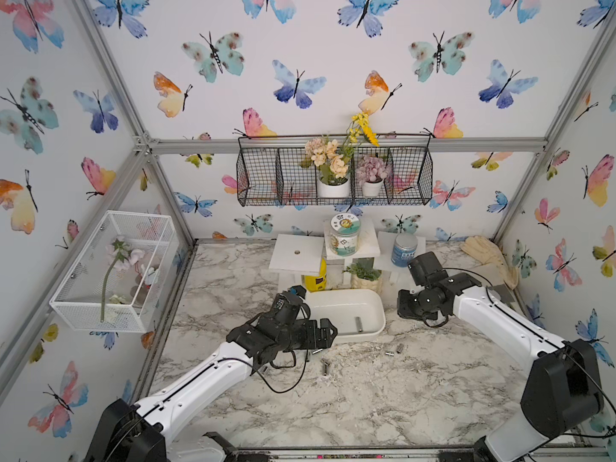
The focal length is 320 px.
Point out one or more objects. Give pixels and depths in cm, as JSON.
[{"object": "yellow bottle", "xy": [318, 283], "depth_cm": 102.4}, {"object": "green lidded jar", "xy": [344, 227], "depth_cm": 82.9}, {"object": "beige flowers white pot", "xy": [334, 177], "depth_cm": 84.4}, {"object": "small succulent pot", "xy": [362, 278], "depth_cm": 99.5}, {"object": "beige work glove", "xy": [482, 248], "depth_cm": 120.5}, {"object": "purple flowers white pot", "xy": [371, 172], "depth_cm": 91.2}]
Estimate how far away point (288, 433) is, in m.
0.814
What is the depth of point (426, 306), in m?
0.720
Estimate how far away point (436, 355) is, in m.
0.942
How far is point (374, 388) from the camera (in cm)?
88.4
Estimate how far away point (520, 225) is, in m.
1.177
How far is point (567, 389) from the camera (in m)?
0.452
